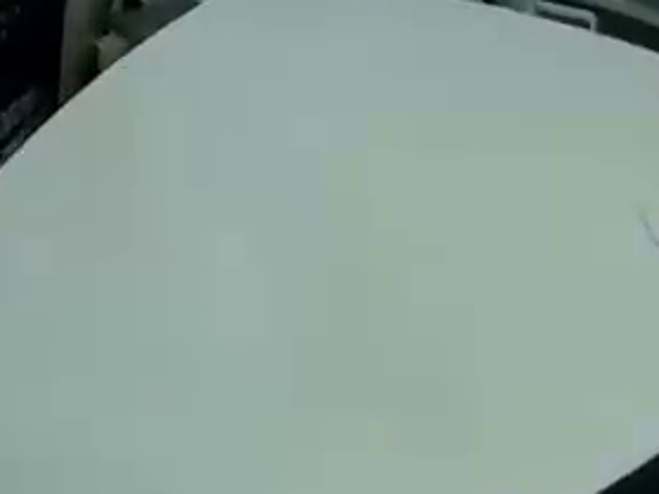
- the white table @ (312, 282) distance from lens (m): 0.226
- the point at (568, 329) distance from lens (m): 0.206
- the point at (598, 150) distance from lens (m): 0.351
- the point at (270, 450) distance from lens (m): 0.163
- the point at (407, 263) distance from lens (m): 0.236
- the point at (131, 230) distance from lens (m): 0.252
